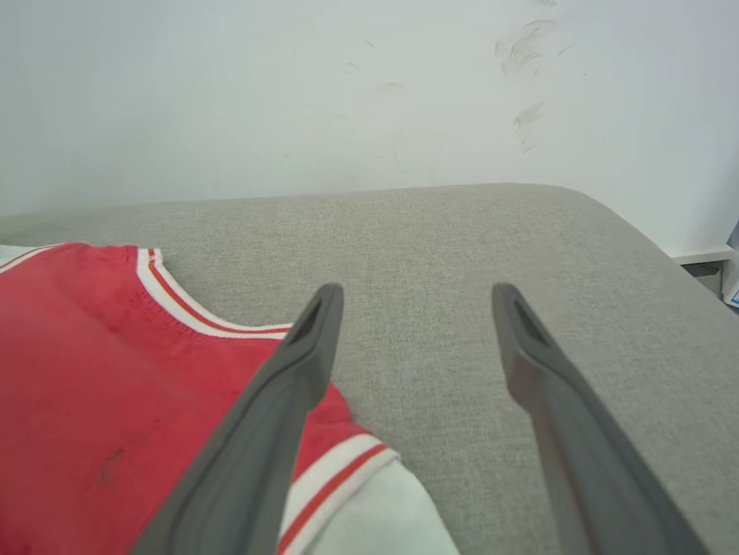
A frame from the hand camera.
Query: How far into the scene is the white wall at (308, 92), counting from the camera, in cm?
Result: Approx. 52.0 cm.
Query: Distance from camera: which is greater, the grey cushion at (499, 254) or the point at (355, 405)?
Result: The grey cushion at (499, 254).
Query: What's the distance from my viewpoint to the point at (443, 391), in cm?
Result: Approx. 19.0 cm.
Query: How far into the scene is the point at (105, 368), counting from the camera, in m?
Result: Approx. 0.185 m.
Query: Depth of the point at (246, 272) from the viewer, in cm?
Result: Approx. 27.7 cm.
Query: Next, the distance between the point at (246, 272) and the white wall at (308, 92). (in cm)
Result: Approx. 34.7 cm.
